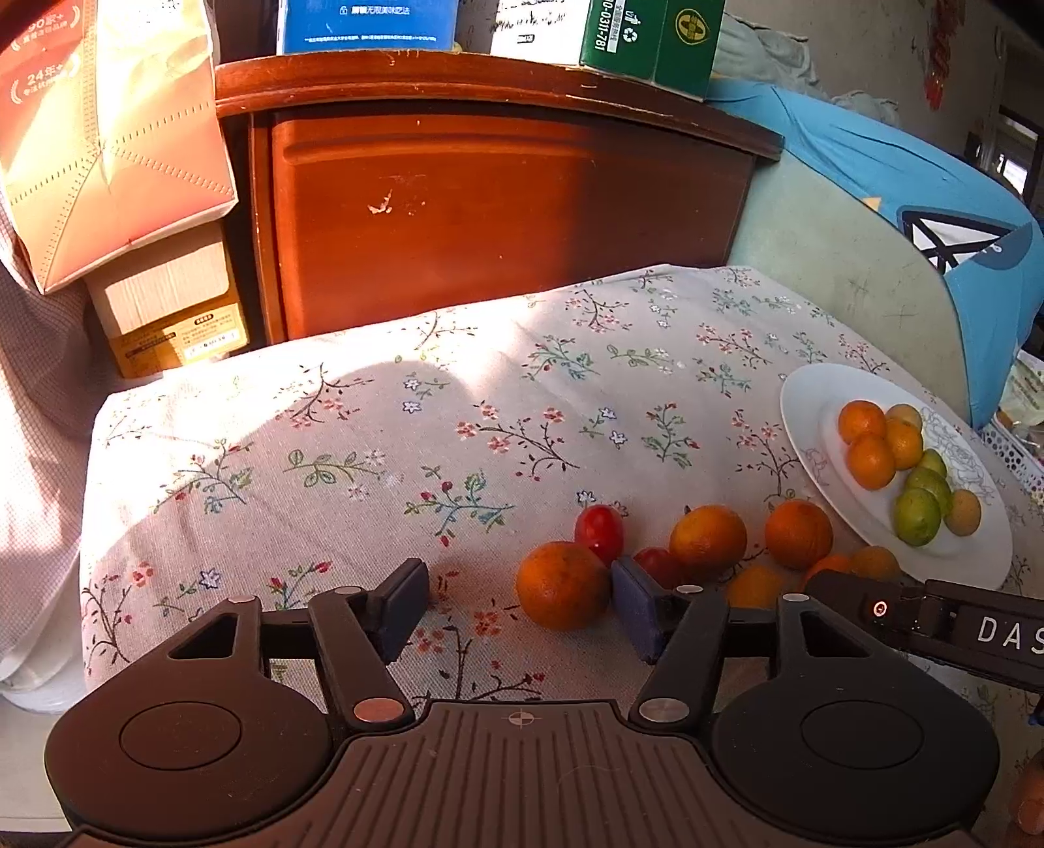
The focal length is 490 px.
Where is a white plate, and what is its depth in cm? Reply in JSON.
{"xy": [813, 396], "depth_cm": 28.1}
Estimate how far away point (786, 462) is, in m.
0.246
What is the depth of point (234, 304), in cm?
35.9
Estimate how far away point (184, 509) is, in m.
0.167
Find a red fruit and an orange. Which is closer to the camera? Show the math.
Red fruit: at (599, 525), depth ≈ 18.0 cm
Orange: at (560, 581), depth ≈ 14.9 cm
Comparison: 14.9 < 18.0
Closer: orange
